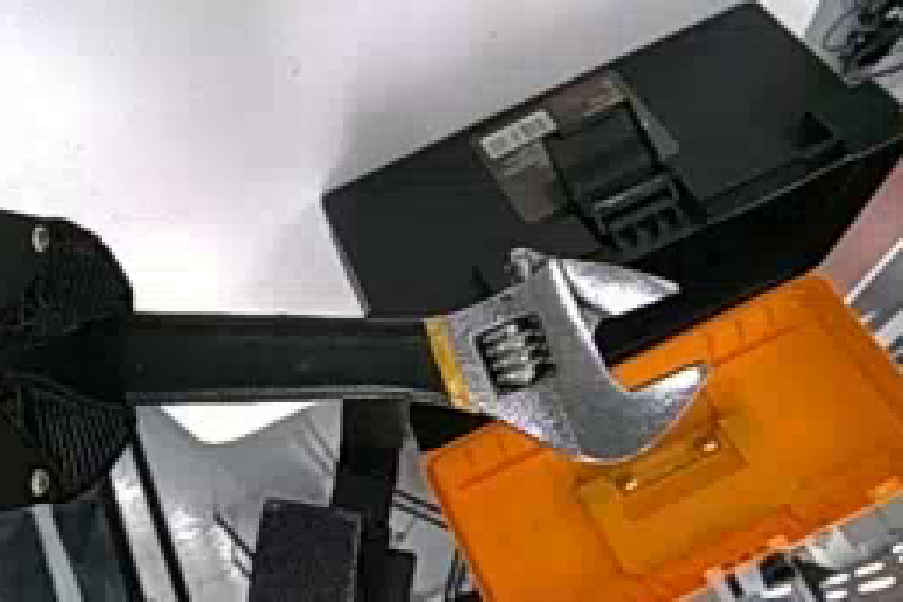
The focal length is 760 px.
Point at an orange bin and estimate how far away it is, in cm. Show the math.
Position in the image: (810, 435)
Edges: (472, 567), (893, 367)
Apparent span = sqrt((893 - 472)**2 + (567 - 367)**2) = 466 px
Real span ~ 36.1 cm
Distance from the camera = focal length * real span / apparent span = 760 * 36.1 / 466 = 58.9 cm
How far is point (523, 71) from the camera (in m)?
0.489
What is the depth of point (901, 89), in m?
2.401
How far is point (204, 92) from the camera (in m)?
0.403
